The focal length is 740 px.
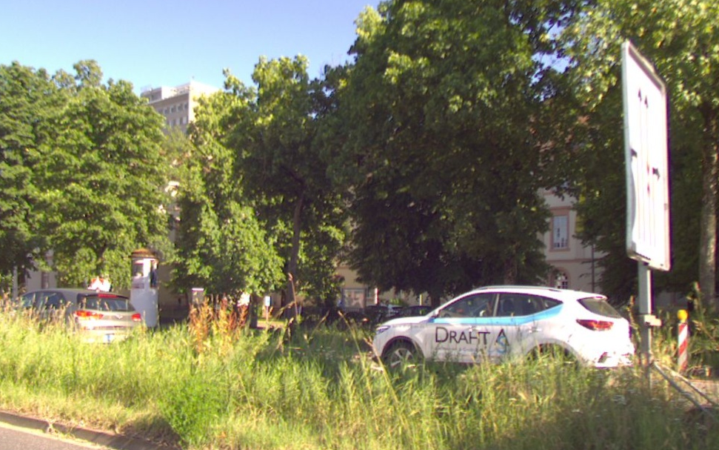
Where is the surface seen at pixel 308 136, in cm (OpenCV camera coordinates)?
(-180, -295, 2556)

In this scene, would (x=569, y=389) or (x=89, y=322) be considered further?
(x=89, y=322)

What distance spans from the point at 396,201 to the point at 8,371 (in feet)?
73.3

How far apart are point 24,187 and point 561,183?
3398 centimetres

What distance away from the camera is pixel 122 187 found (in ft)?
116

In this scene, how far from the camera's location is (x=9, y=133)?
44172mm

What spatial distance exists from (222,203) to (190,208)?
2.60m

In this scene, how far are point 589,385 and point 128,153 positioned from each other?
1346 inches

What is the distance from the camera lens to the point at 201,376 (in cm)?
718

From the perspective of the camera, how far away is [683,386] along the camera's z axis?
19.6 ft

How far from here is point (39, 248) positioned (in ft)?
144

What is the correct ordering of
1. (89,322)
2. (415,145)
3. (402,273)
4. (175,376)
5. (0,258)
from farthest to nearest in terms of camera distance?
1. (0,258)
2. (402,273)
3. (415,145)
4. (89,322)
5. (175,376)

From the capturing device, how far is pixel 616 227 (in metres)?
39.0

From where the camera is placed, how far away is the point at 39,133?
4580cm

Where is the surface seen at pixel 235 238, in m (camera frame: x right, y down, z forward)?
(-9.71, 0.98, 56.96)

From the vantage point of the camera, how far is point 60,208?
37.6 m

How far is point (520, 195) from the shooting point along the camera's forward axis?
23061 mm

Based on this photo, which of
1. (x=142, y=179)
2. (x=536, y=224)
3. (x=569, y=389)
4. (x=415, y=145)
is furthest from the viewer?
(x=142, y=179)

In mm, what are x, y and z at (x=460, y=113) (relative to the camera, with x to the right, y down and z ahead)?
(2498, -2725, 19511)

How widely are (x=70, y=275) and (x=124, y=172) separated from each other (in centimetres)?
1869

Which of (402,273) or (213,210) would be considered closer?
(402,273)

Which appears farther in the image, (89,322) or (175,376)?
(89,322)

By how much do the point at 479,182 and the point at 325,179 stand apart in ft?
18.8
